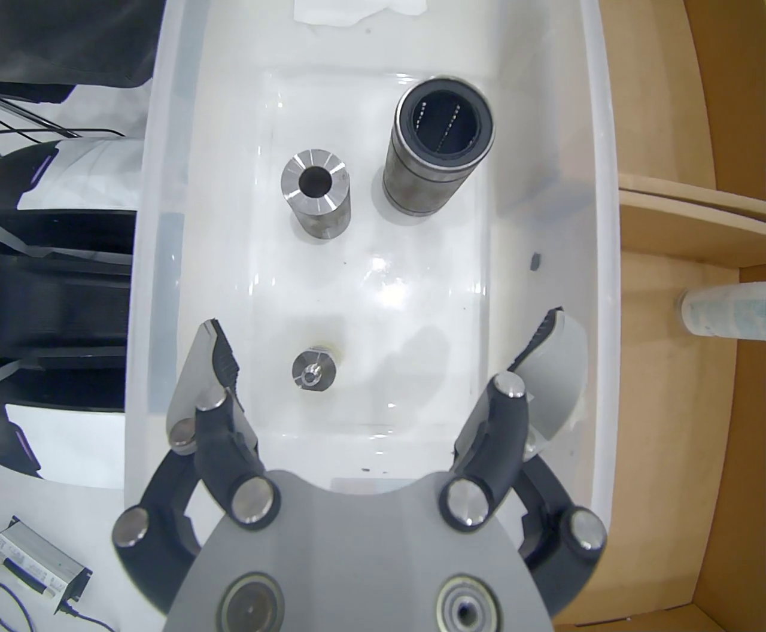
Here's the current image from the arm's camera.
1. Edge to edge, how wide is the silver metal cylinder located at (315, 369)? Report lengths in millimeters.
~24 mm.
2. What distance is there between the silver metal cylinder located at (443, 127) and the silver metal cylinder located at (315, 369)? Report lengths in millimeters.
~156 mm.
